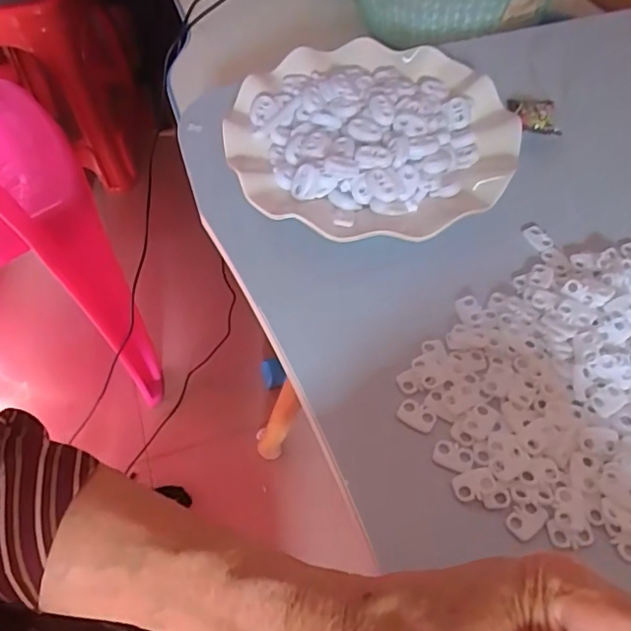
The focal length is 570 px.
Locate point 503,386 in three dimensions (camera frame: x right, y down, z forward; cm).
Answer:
(9.1, 3.5, 27.4)

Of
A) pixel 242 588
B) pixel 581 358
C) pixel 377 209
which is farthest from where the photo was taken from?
pixel 377 209

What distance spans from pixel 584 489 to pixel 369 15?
1.602 feet

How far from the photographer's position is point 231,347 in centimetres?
106.4

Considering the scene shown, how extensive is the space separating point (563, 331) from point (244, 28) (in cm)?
53.1

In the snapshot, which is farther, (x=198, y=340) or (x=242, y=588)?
(x=198, y=340)

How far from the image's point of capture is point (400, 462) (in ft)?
1.411

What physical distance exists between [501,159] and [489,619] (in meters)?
0.262

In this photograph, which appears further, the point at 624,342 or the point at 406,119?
the point at 406,119

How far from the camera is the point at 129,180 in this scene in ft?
5.001

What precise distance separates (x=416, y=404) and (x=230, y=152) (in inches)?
7.55

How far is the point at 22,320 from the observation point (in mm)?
968

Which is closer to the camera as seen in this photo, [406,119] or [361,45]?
[406,119]

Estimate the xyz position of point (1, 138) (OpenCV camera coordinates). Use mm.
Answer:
(-560, -315, 1007)

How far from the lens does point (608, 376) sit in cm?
27.2

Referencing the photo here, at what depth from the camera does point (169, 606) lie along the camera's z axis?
0.718ft

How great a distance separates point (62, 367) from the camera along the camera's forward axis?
3.386 feet

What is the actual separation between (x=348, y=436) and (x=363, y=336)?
10.1 centimetres

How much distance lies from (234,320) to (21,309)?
0.357m

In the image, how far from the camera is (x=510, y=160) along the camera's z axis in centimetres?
33.9

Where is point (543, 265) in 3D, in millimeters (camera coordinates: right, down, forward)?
(128, -28, 316)

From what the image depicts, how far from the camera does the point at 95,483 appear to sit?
9.94 inches

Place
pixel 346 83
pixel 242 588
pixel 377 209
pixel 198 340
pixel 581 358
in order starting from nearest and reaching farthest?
pixel 242 588 < pixel 581 358 < pixel 377 209 < pixel 346 83 < pixel 198 340
